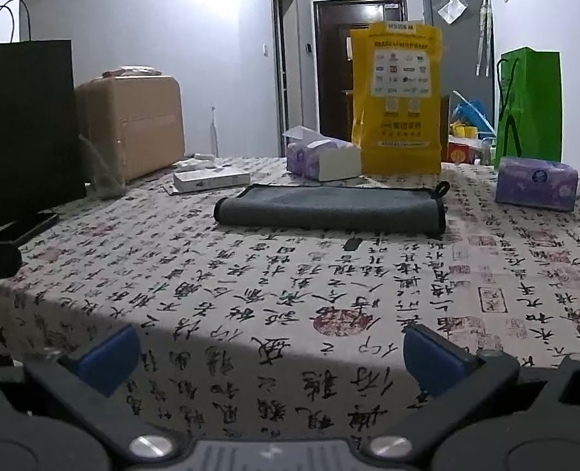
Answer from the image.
Prompt: Depth estimate for pixel x=291, y=273, please.
a. 68.9 cm b. 37.6 cm
Response: b.

Prompt: How far does the camera sit from pixel x=325, y=300?
a. 15.4 cm b. 32.5 cm
Response: b.

Prompt: Order pixel x=104, y=348 and pixel x=286, y=101 by distance to the camera: which is closest?
a. pixel x=104, y=348 b. pixel x=286, y=101
Response: a.

Prompt: Range to pixel x=34, y=128?
a. 278.1 cm b. 27.7 cm c. 128.9 cm d. 59.7 cm
Response: d.

Prompt: Is the separation between pixel x=228, y=132 and the camera under 200 cm?
a. No b. Yes
Response: a.

Prompt: What is the depth value of pixel x=336, y=207?
a. 27.4 cm b. 48.8 cm
Response: b.

Prompt: Please compute the straight-line distance between pixel x=286, y=101 and pixel x=104, y=348.
a. 639.6 cm b. 429.6 cm
Response: b.

